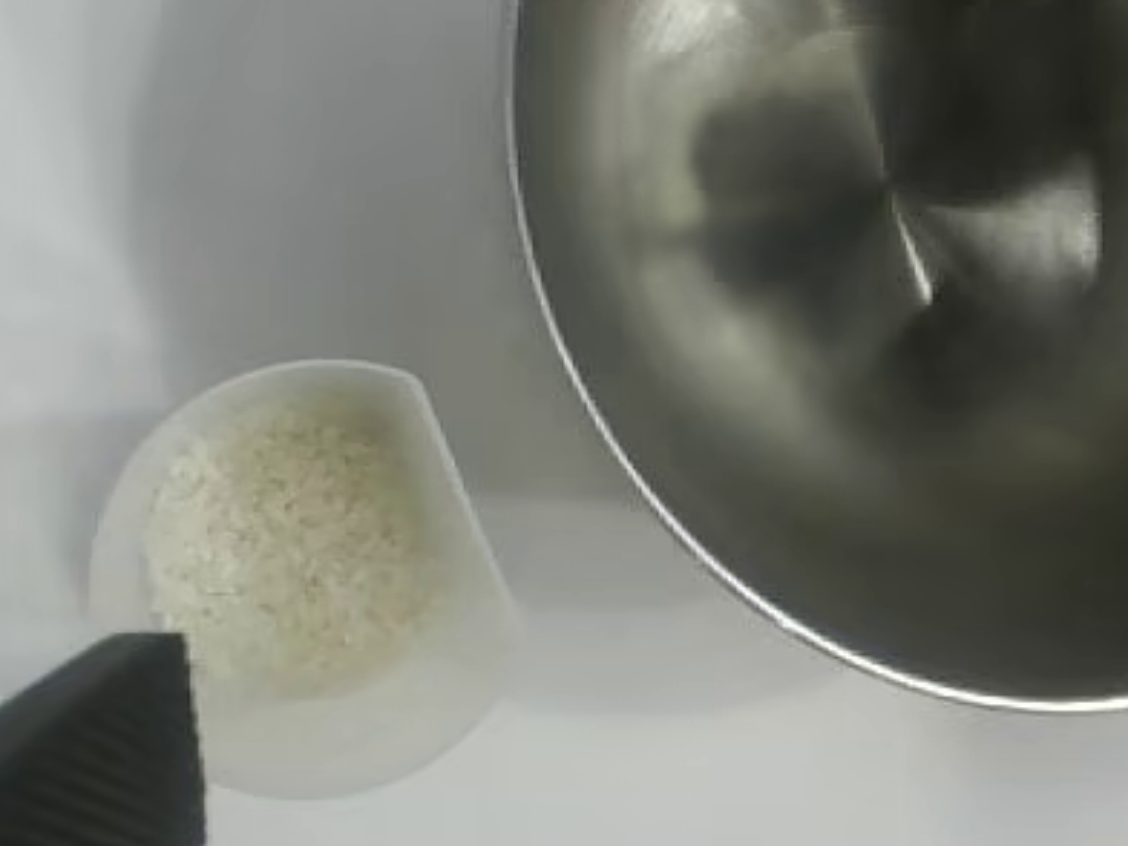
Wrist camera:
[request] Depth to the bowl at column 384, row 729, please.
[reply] ~30.4 centimetres
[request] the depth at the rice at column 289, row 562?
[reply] ~30.1 centimetres
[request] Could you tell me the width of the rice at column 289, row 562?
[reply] ~5.3 centimetres
